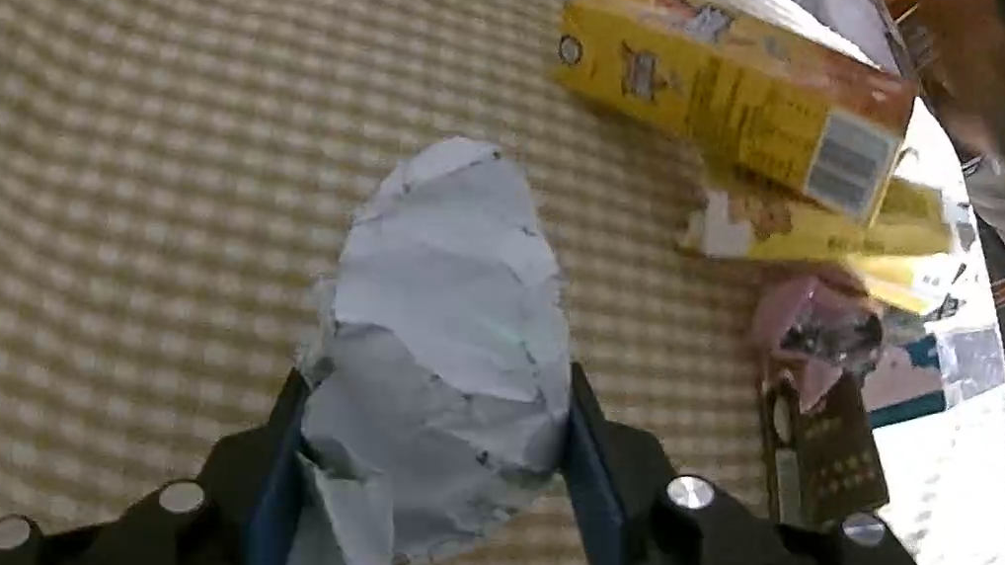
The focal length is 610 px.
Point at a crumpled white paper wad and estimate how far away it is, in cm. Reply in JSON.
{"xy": [444, 338], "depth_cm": 9.9}
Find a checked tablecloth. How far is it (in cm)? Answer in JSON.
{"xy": [49, 51], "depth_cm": 15.9}
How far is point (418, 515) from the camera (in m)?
0.096
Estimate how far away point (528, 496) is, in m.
0.099
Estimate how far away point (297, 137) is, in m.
0.186
